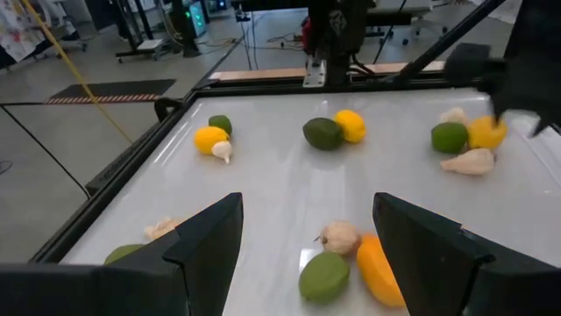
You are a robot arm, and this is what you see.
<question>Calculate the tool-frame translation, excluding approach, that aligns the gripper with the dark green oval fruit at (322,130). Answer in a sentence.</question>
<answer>The gripper should go 5.5 centimeters to the right and 6.0 centimeters down.</answer>
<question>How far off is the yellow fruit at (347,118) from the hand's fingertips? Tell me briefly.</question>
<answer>roughly 41.1 centimeters</answer>
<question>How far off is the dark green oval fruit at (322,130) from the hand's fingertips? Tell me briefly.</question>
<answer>roughly 38.1 centimeters</answer>
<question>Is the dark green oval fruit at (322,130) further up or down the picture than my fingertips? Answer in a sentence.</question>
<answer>The dark green oval fruit at (322,130) is further up in the picture.</answer>
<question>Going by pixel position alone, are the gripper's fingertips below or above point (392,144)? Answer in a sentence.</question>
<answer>The gripper's fingertips appear below point (392,144) in the image.</answer>
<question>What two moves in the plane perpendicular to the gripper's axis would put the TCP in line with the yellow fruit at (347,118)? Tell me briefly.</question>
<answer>You'd move 10.1 centimeters to the right and 4.5 centimeters down.</answer>
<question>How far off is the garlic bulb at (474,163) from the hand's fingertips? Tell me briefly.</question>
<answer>roughly 39.3 centimeters</answer>
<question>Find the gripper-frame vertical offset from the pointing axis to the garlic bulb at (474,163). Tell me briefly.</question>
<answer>Move the gripper 8.5 centimeters down.</answer>
